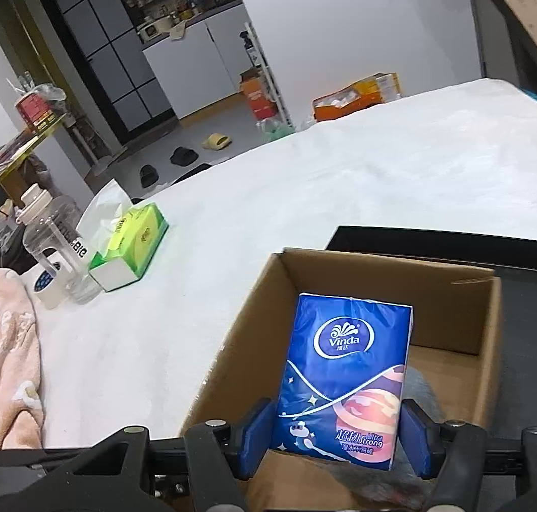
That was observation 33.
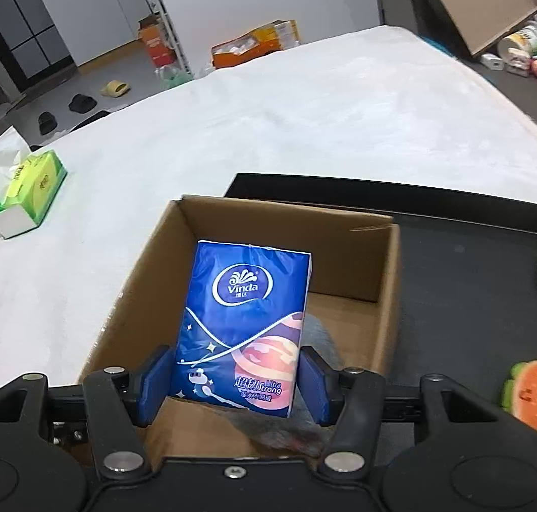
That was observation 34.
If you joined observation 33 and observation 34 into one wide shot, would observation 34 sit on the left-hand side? no
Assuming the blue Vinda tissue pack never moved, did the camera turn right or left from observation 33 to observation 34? right
